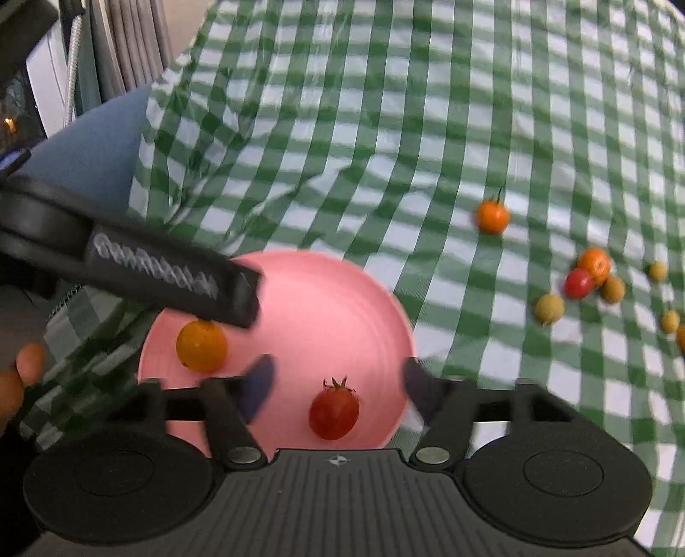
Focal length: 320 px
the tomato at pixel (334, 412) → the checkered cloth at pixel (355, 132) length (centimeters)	37.4
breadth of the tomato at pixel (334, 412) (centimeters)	2.9
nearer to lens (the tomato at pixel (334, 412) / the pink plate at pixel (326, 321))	tomato
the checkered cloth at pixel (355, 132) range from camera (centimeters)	41.4
